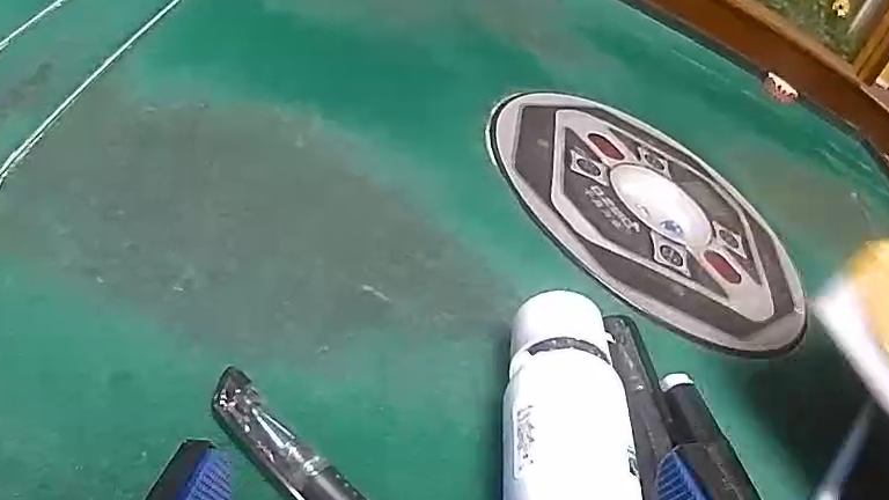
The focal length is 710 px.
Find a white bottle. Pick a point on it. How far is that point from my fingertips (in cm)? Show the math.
Where the fingertips would meet: pixel (440, 446), depth ≈ 13.1 cm
White bottle: pixel (572, 484), depth ≈ 15.3 cm
Ahead = object depth − fingertip depth = 15.3 − 13.1 = 2.2 cm
Right of the fingertips ≈ 3.0 cm
Down from the fingertips ≈ 1.5 cm
Total distance = √(ahead² + right² + down²) = √(2.2² + 3.0² + 1.5²) = 4.0 cm
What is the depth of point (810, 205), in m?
0.475
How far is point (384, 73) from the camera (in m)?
0.332
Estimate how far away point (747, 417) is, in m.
0.254
